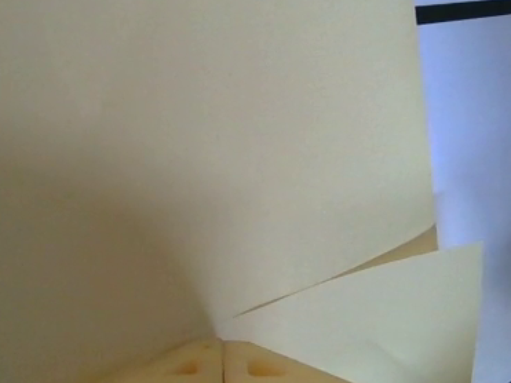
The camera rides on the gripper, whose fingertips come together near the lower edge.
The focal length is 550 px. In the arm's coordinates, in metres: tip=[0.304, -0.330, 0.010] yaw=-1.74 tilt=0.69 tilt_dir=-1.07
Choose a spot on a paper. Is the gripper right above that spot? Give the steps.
Paper: at (108, 70)
Going straight down, the gripper lands at: (210, 364)
Error right in the image ~ -0.019 m
Error up in the image ~ 0.050 m
Image right, in the arm's axes = (cos(yaw), sin(yaw)) = (cos(-1.74), sin(-1.74)) = (-0.168, -0.986)
Image up, in the arm's axes = (-sin(yaw), cos(yaw)) = (0.986, -0.168)
Move = error right * image right + error up * image up = -0.019 * (-0.168, -0.986) + 0.050 * (0.986, -0.168) = (0.052, 0.010) m
Target = tip + move = (0.304, -0.330) + (0.052, 0.010) = (0.356, -0.320) m
Distance to move = sqrt(0.052**2 + 0.010**2) = 0.053 m
Lined up (within 0.02 m)? 0.053 >= 0.02, so no
